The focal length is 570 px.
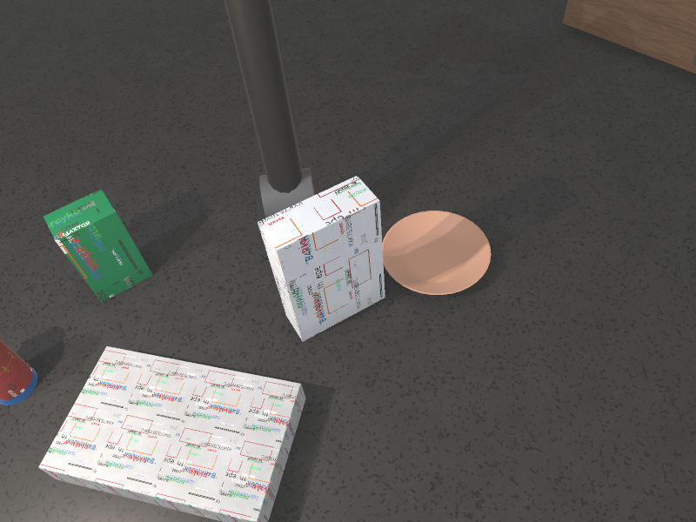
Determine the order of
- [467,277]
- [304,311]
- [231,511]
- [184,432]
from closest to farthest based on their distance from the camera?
[231,511] < [184,432] < [304,311] < [467,277]

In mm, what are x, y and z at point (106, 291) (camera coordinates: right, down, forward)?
(-406, 50, 956)

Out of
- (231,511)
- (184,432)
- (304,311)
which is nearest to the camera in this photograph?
(231,511)

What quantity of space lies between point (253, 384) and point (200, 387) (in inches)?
2.97

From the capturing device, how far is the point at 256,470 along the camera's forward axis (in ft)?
2.359

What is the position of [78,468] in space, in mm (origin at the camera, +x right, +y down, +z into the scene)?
(-350, 270, 740)

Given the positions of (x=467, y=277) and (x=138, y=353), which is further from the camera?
(x=467, y=277)

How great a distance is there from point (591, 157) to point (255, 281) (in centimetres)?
67.5

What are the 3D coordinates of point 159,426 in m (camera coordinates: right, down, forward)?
(-0.254, 0.223, 0.766)

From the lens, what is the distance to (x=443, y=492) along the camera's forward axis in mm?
732

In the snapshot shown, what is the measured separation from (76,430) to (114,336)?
0.185m

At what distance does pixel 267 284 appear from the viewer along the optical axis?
96.3cm

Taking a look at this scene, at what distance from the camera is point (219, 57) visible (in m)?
1.409

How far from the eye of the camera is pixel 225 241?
1.031 meters

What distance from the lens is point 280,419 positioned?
29.85 inches

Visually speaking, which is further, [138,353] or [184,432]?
[138,353]

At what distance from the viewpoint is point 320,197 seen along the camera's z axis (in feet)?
2.495

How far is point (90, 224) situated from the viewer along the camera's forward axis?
0.857 meters

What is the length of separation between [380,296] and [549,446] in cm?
32.8

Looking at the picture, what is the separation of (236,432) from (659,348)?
61.5cm

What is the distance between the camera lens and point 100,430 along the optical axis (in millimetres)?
770

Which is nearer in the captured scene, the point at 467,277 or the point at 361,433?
the point at 361,433

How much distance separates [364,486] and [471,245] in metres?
0.432
